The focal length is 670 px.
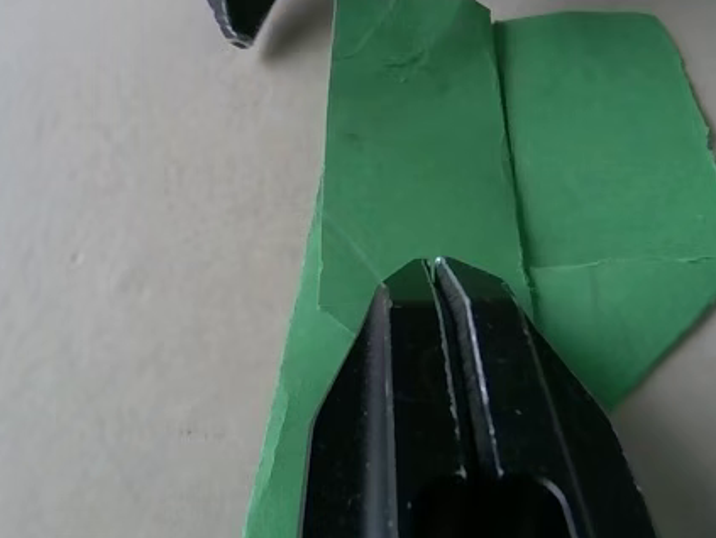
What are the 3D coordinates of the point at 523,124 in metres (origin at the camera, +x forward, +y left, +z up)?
(0.125, -0.032, 0.028)

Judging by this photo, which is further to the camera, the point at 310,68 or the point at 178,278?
the point at 310,68

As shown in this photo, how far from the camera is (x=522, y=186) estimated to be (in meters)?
0.117

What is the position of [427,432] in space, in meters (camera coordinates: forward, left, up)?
(0.061, -0.006, -0.015)

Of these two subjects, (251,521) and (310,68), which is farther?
(310,68)

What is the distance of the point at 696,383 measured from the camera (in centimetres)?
9.4

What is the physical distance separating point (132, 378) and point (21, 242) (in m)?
0.043

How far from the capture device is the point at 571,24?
5.57 inches

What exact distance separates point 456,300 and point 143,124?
9.4cm

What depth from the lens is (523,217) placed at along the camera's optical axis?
0.113 meters

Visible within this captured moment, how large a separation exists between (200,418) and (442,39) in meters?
0.088

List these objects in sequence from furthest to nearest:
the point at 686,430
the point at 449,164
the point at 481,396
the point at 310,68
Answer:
the point at 310,68
the point at 449,164
the point at 686,430
the point at 481,396

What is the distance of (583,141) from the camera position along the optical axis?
0.121 metres

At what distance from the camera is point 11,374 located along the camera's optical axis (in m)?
0.115

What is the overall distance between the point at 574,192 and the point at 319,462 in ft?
0.241

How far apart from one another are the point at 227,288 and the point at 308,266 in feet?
0.048

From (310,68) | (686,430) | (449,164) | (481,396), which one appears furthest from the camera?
(310,68)

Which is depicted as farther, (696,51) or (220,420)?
(696,51)

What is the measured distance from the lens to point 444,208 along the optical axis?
0.114 metres

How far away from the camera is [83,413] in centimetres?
10.8

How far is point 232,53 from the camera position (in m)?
0.156

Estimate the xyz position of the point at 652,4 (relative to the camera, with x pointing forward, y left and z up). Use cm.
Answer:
(14.1, -6.5, 5.8)

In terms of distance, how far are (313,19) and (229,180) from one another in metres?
0.055
